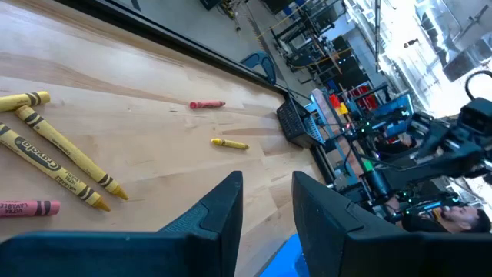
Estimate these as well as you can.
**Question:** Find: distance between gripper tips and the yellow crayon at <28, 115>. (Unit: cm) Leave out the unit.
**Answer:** 17.0

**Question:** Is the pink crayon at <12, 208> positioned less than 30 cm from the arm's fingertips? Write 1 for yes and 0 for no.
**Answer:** 1

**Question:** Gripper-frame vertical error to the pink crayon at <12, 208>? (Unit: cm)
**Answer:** down 2.6

